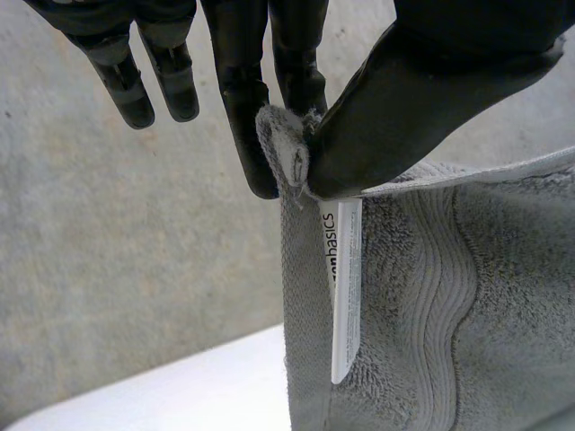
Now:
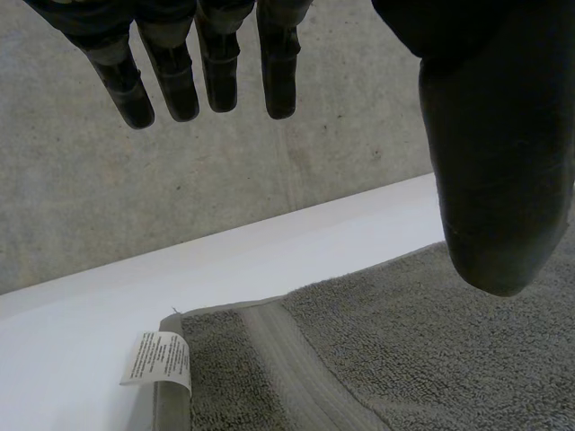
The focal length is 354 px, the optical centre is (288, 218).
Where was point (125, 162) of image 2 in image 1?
[161, 274]
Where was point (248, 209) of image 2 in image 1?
[273, 311]
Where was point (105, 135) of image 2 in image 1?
[144, 249]
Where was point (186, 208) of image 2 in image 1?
[215, 314]
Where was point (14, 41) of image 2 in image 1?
[72, 173]
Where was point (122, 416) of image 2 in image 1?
out of view
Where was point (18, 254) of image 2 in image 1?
[54, 369]
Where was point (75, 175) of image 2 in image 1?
[114, 289]
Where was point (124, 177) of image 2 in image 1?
[159, 288]
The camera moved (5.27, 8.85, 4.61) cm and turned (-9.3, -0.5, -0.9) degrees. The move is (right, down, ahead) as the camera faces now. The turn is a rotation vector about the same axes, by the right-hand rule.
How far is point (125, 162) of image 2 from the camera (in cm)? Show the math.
Same point in image 1: (161, 274)
Lens distortion: small
With the camera's turn undone = (161, 274) rotated by (9.3, 0.5, 0.9) degrees = (166, 214)
Parallax in y = 214 − 162 = 52 px
Pixels from centre = 214 − 218 = -4 px
Depth = (focal length × move down − pixels from centre × move ahead) ÷ parallax = (354 × 8.85 − (-4) × 4.61) ÷ 52 = (3132.9 − (-18.44)) ÷ 52 = 3151.34 ÷ 52 = 60.6 cm
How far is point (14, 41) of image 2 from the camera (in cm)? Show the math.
Same point in image 1: (72, 173)
Lens distortion: small
With the camera's turn undone = (72, 173) rotated by (9.3, 0.5, 0.9) degrees = (70, 110)
Parallax in y = 110 − 41 = 69 px
Pixels from centre = 110 − 218 = -108 px
Depth = (focal length × move down − pixels from centre × move ahead) ÷ parallax = (354 × 8.85 − (-108) × 4.61) ÷ 69 = (3132.9 − (-497.88)) ÷ 69 = 3630.78 ÷ 69 = 52.6 cm
